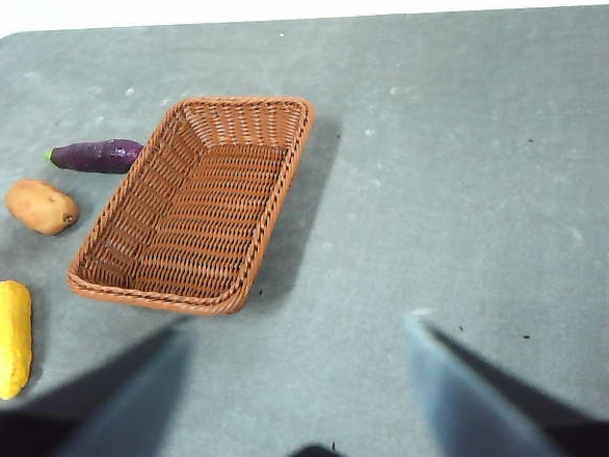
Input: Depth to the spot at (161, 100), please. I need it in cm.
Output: 70.0 cm
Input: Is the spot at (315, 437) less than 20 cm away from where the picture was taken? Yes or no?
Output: no
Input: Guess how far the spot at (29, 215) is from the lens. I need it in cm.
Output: 54.0 cm
